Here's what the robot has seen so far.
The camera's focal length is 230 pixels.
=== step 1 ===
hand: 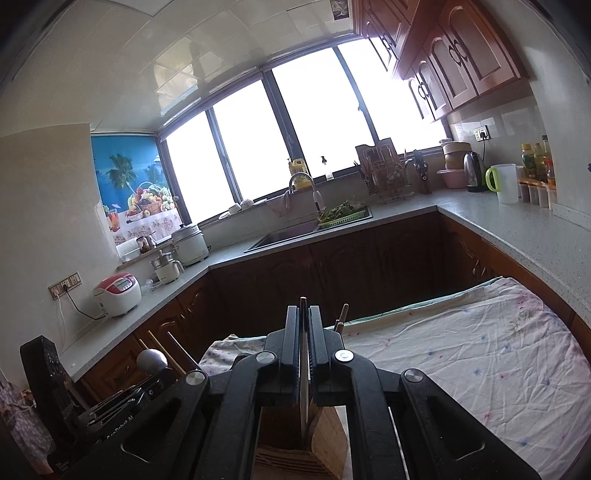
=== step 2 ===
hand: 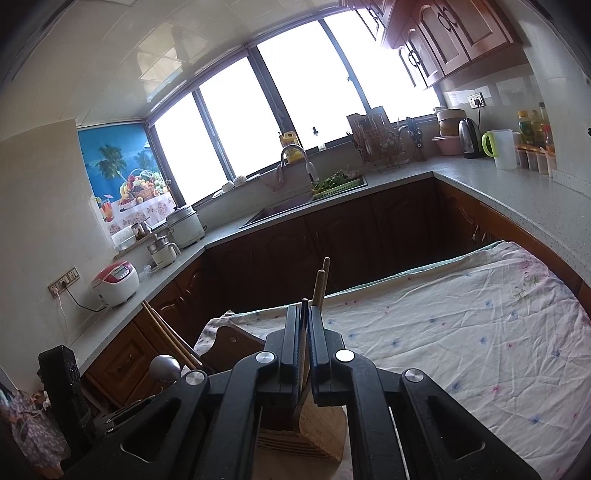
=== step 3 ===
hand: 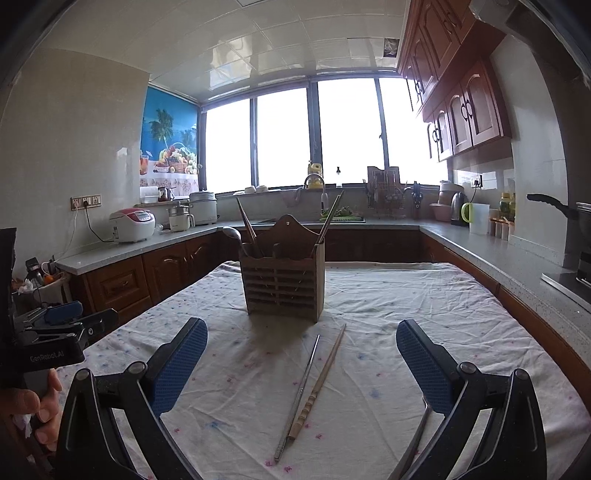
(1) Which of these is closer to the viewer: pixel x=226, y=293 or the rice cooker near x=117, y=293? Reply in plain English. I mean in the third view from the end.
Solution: Of the two, pixel x=226, y=293 and the rice cooker near x=117, y=293, the one nearest the camera is the rice cooker near x=117, y=293.
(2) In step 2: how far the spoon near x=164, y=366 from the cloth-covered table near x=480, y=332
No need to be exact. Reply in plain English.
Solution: The Euclidean distance from the spoon near x=164, y=366 to the cloth-covered table near x=480, y=332 measures 41cm.
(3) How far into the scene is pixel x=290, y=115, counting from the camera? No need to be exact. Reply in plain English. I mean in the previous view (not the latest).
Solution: Seen from the camera, pixel x=290, y=115 lies at a depth of 162cm.
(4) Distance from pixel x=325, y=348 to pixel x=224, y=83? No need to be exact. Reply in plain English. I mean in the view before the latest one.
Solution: A straight line from pixel x=224, y=83 to pixel x=325, y=348 would be 229cm long.
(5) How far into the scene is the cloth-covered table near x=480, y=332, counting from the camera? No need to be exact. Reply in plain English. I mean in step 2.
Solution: The distance from the camera to the cloth-covered table near x=480, y=332 is 24cm.
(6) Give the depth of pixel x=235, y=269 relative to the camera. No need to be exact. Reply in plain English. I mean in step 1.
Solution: From where the picture was taken, pixel x=235, y=269 is about 139cm away.
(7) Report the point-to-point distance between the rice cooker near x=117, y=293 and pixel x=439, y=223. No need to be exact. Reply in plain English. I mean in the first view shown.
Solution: The distance of the rice cooker near x=117, y=293 from pixel x=439, y=223 is about 172cm.
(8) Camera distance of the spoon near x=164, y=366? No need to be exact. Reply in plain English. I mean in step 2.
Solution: The spoon near x=164, y=366 is at a depth of 19cm.
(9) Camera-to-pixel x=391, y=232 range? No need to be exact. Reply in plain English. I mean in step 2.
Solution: The range from the camera to pixel x=391, y=232 is 113cm.
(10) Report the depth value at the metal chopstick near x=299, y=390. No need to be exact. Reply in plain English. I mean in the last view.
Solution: Seen from the camera, the metal chopstick near x=299, y=390 lies at a depth of 23cm.
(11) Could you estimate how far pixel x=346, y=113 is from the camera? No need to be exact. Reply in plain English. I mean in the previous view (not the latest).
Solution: The camera sees pixel x=346, y=113 at a depth of 151cm.
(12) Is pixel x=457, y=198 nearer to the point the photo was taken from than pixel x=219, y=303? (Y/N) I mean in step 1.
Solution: Y.
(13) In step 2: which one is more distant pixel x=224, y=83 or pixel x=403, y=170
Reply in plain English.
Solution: Measured from the camera, the farther of pixel x=224, y=83 and pixel x=403, y=170 is pixel x=224, y=83.
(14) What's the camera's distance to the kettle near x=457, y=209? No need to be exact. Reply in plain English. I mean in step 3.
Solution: The range from the camera to the kettle near x=457, y=209 is 122cm.
